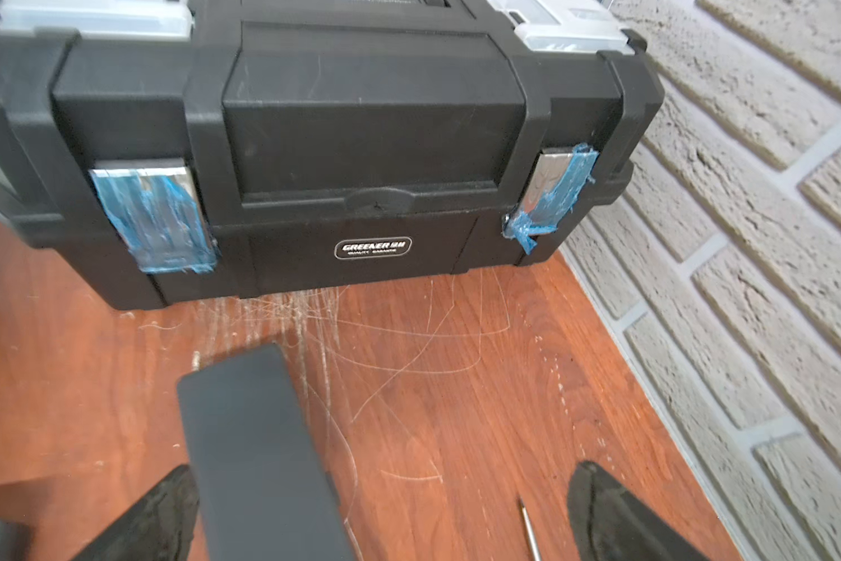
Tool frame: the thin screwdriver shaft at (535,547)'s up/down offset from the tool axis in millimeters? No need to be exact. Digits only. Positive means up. -169
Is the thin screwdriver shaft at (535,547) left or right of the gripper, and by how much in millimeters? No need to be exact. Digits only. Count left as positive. -94
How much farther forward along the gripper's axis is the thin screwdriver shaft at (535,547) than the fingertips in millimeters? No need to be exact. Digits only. 81
